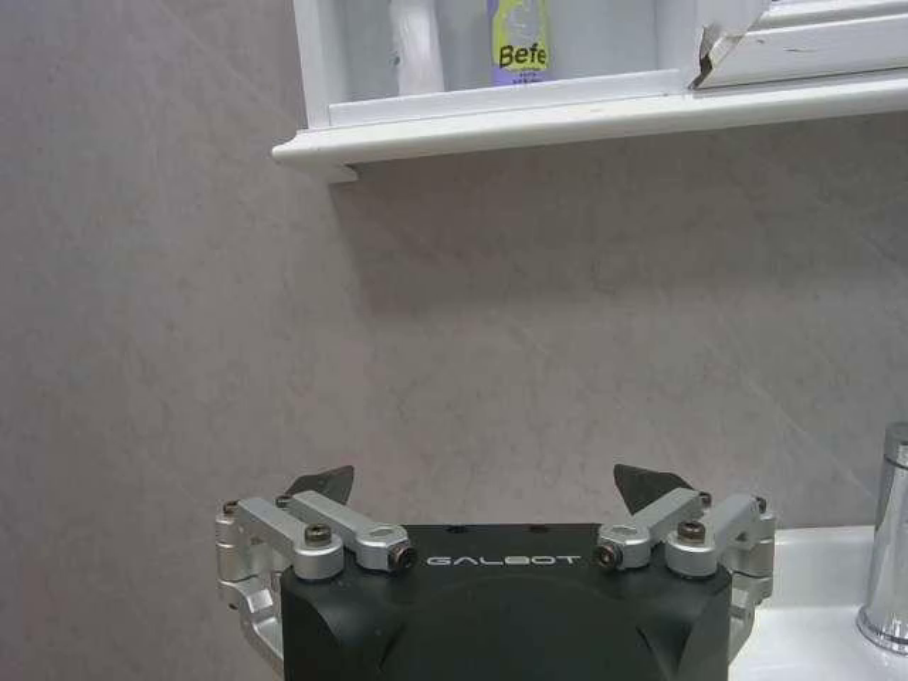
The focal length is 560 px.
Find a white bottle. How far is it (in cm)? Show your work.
Pixel: (413, 41)
Edge pixels: (395, 49), (438, 44)
Size in the image = √((438 − 395)² + (49 − 44)²) = 43 px
True size ≈ 3.4 cm
Distance = focal length × true size / size in the image = 560 × 3.4 / 43 = 44.3 cm
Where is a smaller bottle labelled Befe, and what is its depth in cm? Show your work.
Pixel: (522, 41)
Edge pixels: (491, 43), (547, 39)
Size in the image = √((547 − 491)² + (43 − 39)²) = 56 px
True size ≈ 4.3 cm
Distance = focal length × true size / size in the image = 560 × 4.3 / 56 = 43.0 cm
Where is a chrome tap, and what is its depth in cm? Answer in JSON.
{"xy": [888, 568], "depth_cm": 46.8}
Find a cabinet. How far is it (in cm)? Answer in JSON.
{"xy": [596, 121], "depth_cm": 38.1}
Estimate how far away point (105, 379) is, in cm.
57.0
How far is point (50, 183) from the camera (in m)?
0.54
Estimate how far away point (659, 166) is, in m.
0.50
